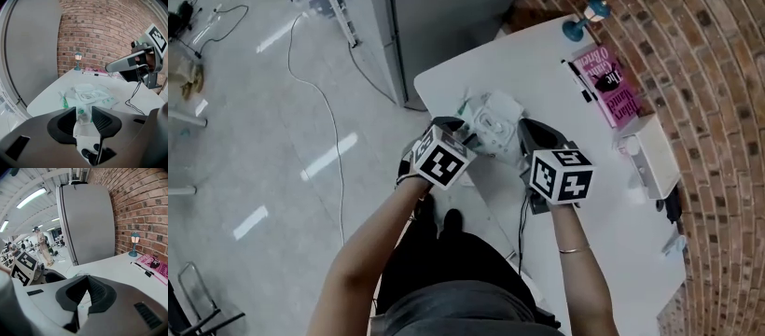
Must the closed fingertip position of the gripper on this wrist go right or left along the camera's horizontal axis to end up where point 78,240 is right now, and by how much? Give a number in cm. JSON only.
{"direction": "left", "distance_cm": 4.9}

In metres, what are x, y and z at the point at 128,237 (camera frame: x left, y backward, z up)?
(-0.443, -0.374, 0.143)

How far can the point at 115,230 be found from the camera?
0.54 m

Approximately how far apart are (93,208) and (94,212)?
0.04 meters

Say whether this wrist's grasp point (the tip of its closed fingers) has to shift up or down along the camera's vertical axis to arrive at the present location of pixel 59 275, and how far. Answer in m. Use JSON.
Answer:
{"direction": "down", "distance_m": 0.045}

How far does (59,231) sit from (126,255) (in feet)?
14.11

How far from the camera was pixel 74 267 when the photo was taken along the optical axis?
1.132ft

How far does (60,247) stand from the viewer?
4217 mm

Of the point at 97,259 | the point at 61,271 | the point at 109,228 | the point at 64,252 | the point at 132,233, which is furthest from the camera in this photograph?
the point at 64,252

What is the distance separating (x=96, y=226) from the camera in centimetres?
43.8

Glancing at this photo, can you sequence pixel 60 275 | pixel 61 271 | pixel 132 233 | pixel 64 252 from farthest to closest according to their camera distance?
pixel 64 252
pixel 61 271
pixel 132 233
pixel 60 275

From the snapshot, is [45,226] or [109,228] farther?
[45,226]

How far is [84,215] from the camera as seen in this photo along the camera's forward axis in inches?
15.30

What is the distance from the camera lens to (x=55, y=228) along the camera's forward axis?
3.45 meters

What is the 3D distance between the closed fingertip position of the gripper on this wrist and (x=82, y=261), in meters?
0.45

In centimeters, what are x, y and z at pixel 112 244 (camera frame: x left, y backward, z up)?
(-34.4, -53.0, 8.8)

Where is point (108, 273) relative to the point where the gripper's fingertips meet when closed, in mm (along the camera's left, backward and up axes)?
(-129, -127, -65)

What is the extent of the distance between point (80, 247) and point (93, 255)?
17.4 centimetres

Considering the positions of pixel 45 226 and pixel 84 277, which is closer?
pixel 84 277

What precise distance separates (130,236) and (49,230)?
472.1cm

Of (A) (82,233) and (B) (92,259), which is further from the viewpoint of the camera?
(B) (92,259)

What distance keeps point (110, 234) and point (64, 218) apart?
0.49 meters

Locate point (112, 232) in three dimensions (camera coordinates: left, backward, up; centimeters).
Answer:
(-31.0, -47.4, 22.0)

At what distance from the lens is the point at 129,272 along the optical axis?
0.622ft

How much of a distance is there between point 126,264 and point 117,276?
0.12 m

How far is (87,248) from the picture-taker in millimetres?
506

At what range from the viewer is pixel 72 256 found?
0.50 meters
